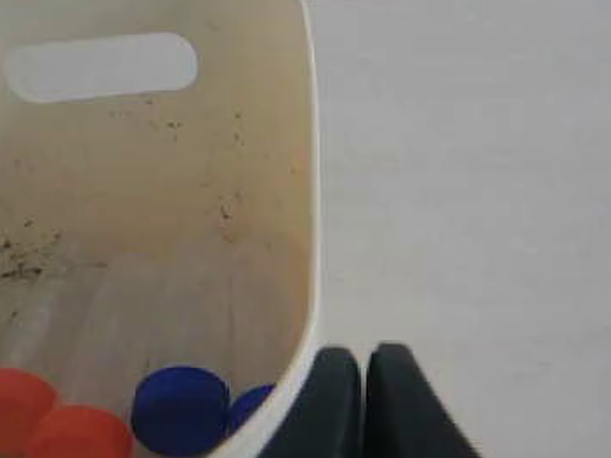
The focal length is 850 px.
- If the orange-red cap located at [2, 405] and the blue cap located at [181, 405] were swept rightward together in the camera's view, which of the blue cap located at [181, 405] or the orange-red cap located at [2, 405] would be at the back, liable to be bumped from behind?
A) the orange-red cap
B) the blue cap
- A
- Which way should the gripper move sideways to bump into the orange-red cap located at [2, 405], right or left, from the camera's view?
A) right
B) left
- B
- Pushing the blue cap located at [181, 405] from its right side in the image, would it travel toward the middle or the edge of the photo?
A) the edge
B) the middle
- A
